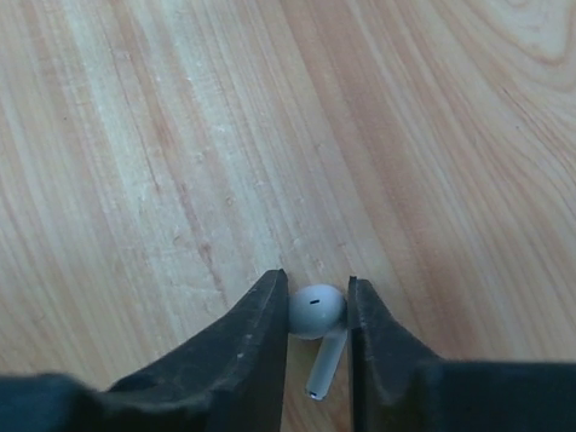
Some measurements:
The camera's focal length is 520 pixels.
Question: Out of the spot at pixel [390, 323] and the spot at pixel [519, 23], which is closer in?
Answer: the spot at pixel [390, 323]

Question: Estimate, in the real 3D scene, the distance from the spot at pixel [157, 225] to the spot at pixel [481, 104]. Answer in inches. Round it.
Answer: 4 inches

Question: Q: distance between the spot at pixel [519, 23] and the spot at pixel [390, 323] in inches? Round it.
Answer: 5 inches

